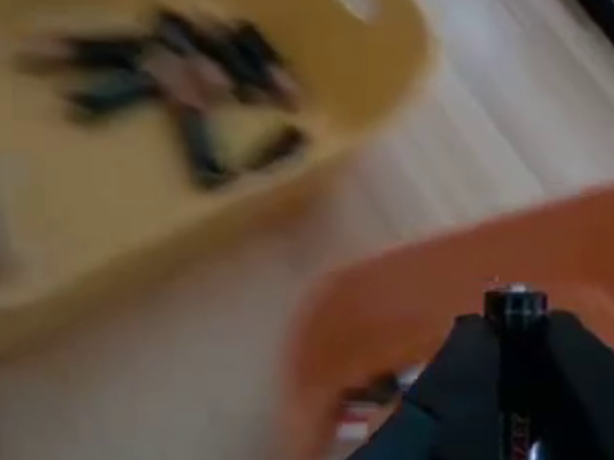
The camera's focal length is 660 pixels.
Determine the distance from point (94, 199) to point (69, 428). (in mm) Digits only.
83
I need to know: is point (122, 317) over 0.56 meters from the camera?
No
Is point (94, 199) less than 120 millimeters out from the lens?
No
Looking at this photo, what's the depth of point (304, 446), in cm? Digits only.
22.3
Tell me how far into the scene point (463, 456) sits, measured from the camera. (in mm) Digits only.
60
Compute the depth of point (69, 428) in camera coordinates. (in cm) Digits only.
22.2
